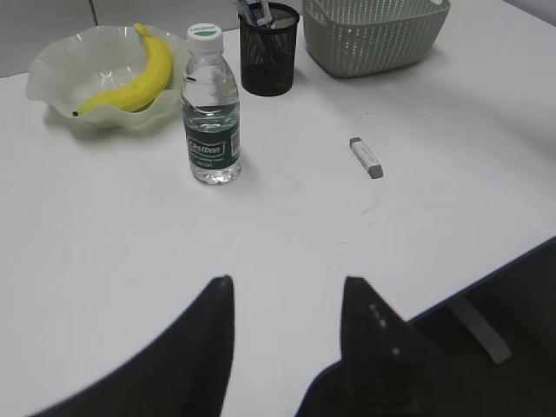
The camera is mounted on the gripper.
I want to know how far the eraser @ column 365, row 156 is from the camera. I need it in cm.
Roughly 51.9 centimeters from the viewpoint.
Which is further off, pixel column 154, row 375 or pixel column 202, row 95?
Pixel column 202, row 95.
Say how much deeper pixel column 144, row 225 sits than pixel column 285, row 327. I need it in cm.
Looks like 6.9 centimeters.
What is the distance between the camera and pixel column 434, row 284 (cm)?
Roughly 41.1 centimeters from the viewpoint.
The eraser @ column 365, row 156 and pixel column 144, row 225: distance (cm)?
Estimated: 26.7 centimeters.
